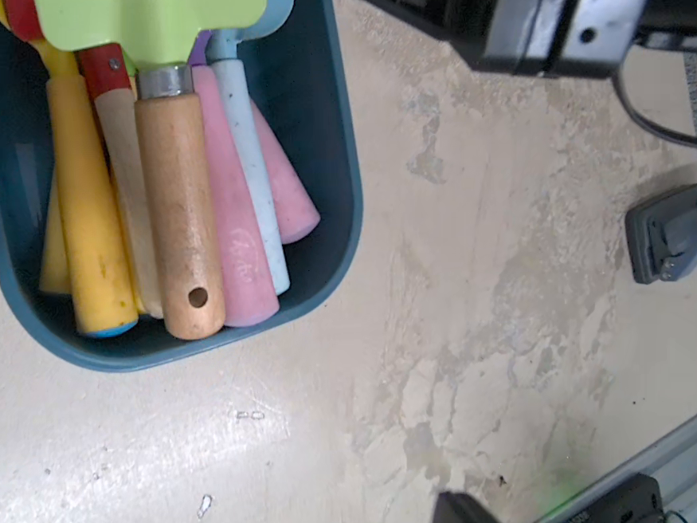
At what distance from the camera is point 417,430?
37.5 centimetres

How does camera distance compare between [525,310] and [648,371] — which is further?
[648,371]

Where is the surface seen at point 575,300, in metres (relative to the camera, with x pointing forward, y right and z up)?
(0.469, 0.162, -0.025)

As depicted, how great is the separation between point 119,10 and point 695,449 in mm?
587

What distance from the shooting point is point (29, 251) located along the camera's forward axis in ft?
0.722

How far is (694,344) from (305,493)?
0.398 m

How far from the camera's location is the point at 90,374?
245 mm

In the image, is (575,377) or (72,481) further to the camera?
(575,377)

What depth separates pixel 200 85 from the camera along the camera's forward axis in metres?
0.210

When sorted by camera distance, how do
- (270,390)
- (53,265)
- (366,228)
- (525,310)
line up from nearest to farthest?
(53,265), (270,390), (366,228), (525,310)

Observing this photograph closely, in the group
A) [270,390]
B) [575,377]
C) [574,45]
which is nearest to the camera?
[574,45]

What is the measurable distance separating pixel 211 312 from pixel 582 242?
14.58 inches

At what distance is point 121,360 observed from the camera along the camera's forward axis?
191mm

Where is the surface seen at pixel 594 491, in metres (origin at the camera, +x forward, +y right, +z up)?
(0.486, 0.176, -0.162)

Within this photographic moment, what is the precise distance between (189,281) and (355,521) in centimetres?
23.1

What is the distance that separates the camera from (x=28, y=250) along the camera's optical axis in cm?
21.9

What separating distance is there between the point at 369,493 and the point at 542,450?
156mm

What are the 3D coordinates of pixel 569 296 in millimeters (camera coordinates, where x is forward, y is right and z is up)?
(464, 156, -22)

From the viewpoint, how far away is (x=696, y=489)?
0.564 m

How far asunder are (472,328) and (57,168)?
296 mm

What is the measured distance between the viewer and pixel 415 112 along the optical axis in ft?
1.211

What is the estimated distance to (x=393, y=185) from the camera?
1.177 feet

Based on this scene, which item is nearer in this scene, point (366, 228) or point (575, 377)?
point (366, 228)
